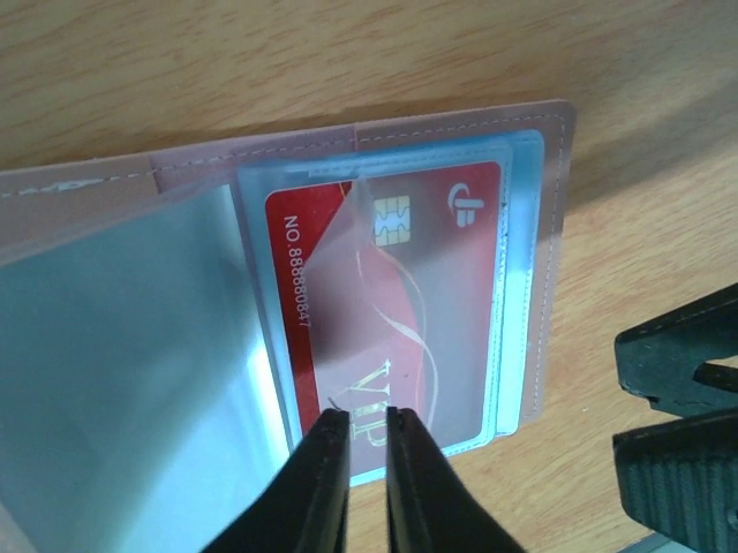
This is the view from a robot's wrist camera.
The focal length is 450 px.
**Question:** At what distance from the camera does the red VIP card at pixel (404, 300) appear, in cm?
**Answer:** 11.0 centimetres.

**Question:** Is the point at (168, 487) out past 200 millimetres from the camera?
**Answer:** No.

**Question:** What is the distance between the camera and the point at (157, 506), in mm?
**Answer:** 118 millimetres.

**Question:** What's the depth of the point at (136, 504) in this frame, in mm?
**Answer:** 115 millimetres.

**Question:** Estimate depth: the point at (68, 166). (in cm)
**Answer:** 9.0 centimetres.

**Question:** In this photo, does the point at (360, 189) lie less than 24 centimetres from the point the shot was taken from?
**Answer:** Yes.

